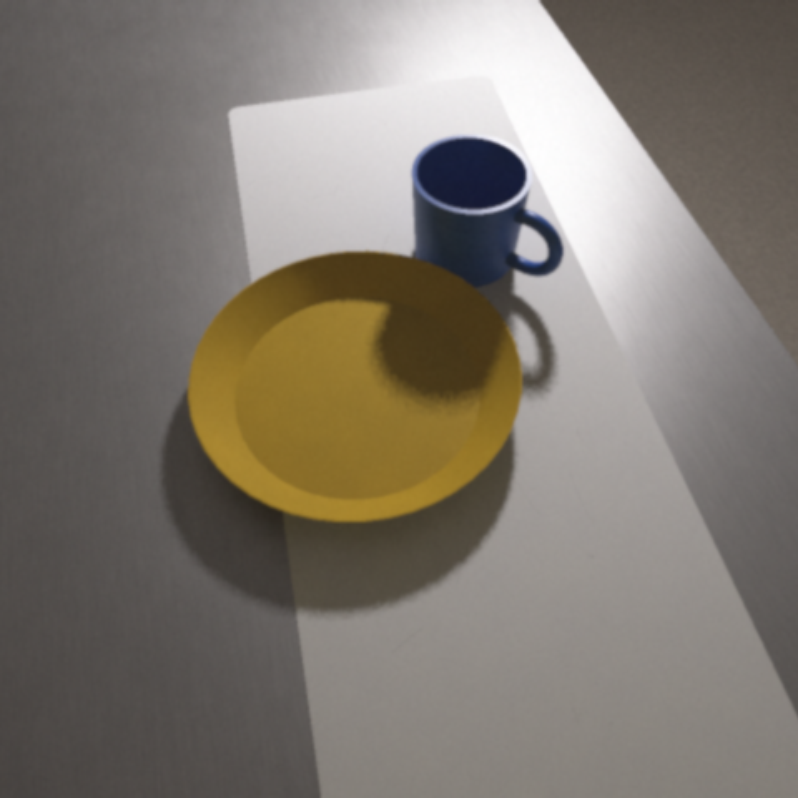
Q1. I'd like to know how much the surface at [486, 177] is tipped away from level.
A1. roughly 88°

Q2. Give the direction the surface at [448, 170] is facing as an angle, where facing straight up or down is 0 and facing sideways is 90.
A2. roughly 88°

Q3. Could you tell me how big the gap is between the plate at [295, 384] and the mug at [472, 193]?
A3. roughly 0.7 cm

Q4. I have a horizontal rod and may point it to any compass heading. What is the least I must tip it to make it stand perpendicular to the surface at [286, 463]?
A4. roughly 90°

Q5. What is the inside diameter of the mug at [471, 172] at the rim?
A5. roughly 7.3 cm

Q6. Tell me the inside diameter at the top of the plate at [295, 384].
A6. roughly 20.2 cm

